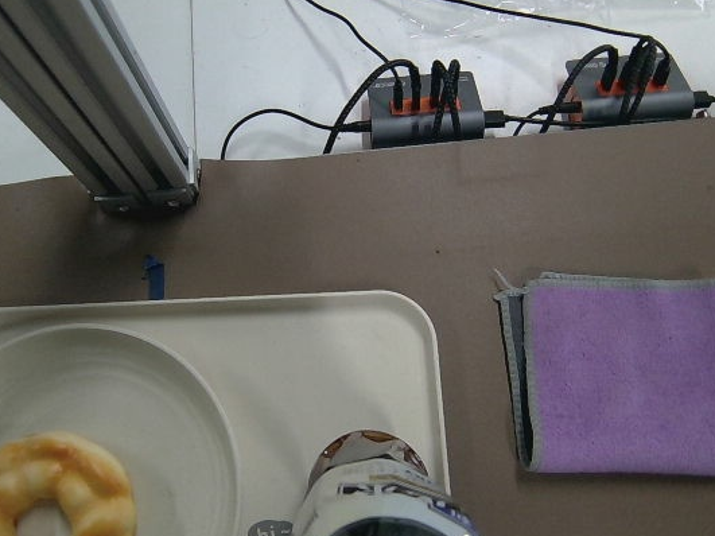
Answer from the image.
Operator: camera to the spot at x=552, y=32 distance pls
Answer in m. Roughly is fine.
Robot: I'd say 0.59 m.
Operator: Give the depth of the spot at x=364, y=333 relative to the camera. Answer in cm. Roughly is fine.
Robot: Around 39 cm.
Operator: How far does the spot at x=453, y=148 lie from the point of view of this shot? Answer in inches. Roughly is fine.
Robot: Close to 17 in.
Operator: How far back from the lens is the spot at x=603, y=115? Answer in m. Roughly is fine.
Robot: I'd estimate 0.52 m.
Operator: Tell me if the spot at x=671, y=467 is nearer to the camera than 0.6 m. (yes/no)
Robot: yes
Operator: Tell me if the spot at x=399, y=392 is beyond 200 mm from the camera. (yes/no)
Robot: yes
